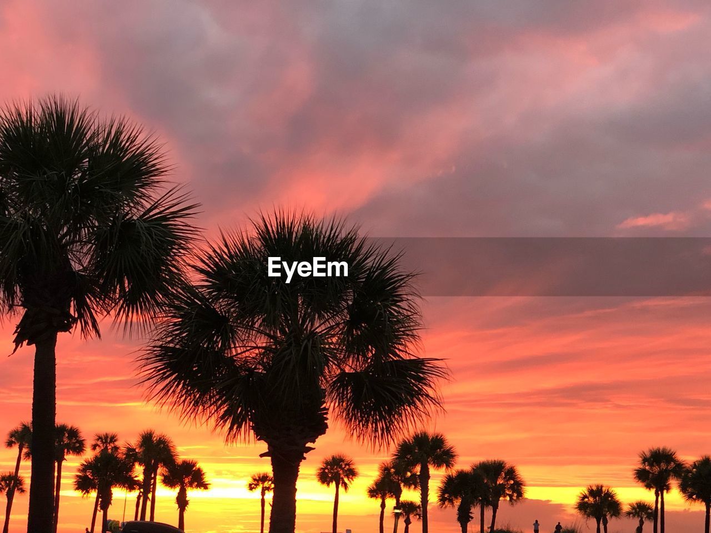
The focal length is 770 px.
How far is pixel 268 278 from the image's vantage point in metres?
20.0

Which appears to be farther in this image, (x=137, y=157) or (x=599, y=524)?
(x=599, y=524)

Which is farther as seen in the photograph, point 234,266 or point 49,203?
point 234,266

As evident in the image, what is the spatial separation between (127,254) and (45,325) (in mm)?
2326

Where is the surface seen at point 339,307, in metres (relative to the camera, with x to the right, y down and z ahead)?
(-0.41, 1.07, 20.16)

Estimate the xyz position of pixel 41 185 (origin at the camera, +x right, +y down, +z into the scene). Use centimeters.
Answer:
(-677, -176, 1667)

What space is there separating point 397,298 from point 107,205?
7704mm

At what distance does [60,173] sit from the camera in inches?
666

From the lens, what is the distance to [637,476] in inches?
2611

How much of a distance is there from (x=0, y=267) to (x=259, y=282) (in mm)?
6141

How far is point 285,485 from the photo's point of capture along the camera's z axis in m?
20.3

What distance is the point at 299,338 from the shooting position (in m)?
19.5

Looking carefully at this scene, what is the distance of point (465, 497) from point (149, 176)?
41395mm

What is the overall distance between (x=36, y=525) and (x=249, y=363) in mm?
6253

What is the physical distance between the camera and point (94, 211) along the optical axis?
17.2 m

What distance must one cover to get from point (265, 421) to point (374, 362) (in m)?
3.26

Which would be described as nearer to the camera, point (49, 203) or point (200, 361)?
point (49, 203)

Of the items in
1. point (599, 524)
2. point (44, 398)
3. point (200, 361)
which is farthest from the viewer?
point (599, 524)

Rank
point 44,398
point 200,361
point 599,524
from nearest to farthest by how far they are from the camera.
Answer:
1. point 44,398
2. point 200,361
3. point 599,524

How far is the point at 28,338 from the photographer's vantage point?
55.4 feet

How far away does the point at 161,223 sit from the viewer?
1825cm

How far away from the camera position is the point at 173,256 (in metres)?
18.4

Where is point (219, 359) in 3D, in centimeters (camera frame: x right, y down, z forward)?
(-348, 238, 1970)
